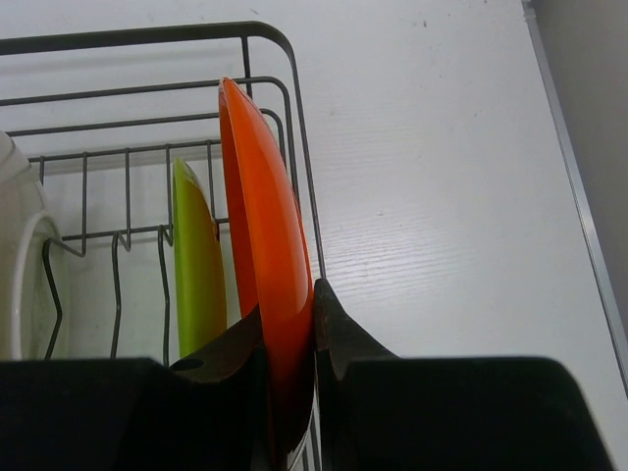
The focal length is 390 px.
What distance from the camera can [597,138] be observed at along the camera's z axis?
1.085 ft

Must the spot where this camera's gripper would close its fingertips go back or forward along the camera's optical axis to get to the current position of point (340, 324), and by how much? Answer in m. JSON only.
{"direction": "back", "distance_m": 0.052}

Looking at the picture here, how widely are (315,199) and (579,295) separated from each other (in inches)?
8.49

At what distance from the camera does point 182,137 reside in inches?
12.01

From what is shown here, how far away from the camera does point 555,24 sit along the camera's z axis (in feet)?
1.187

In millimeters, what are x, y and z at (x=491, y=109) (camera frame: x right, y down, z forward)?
(146, -108, 322)

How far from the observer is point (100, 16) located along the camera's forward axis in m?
0.327

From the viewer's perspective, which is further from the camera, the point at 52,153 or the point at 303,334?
the point at 52,153

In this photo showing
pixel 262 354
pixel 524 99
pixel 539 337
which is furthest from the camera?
pixel 524 99

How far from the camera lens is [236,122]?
0.367 feet

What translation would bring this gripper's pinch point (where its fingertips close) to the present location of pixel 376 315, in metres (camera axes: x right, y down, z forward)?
(0.050, 0.038, 0.137)

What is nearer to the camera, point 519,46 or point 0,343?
point 0,343

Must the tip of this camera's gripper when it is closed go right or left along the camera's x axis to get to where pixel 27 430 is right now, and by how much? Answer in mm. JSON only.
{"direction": "left", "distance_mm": 18}

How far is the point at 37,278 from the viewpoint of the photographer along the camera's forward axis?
0.602ft

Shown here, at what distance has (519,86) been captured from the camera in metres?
0.327

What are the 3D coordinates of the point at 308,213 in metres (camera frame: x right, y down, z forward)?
(-0.006, -0.019, 0.298)

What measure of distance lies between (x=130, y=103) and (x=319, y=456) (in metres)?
0.301

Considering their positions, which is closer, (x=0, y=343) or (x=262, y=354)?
(x=262, y=354)

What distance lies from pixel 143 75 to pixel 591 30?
15.10 inches

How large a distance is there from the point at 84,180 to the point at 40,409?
31.0 centimetres

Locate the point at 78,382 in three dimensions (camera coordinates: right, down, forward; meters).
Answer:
(-0.020, 0.012, 0.033)

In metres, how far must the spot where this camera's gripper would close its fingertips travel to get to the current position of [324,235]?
0.149

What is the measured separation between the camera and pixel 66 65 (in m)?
0.317

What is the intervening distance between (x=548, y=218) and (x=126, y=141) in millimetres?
339

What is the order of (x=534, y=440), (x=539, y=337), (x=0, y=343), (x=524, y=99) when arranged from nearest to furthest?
(x=534, y=440) → (x=0, y=343) → (x=539, y=337) → (x=524, y=99)

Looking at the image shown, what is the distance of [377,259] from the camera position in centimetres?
29.4

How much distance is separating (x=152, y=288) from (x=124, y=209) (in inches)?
2.57
